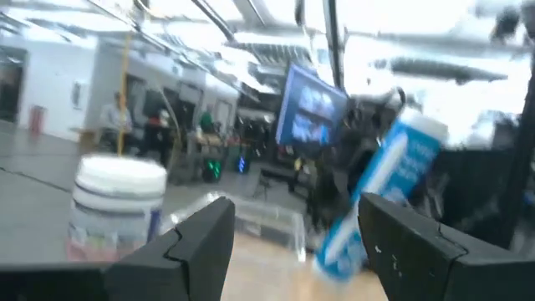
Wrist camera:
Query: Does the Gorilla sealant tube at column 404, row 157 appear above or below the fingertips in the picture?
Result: In the picture, the Gorilla sealant tube at column 404, row 157 is above the fingertips.
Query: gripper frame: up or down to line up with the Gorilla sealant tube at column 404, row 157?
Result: Move down.
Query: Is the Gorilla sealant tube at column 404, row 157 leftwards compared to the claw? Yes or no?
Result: No.
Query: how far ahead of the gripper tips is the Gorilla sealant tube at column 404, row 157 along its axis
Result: Looks like 162 mm.
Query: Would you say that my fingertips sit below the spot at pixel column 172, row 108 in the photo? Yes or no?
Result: Yes.
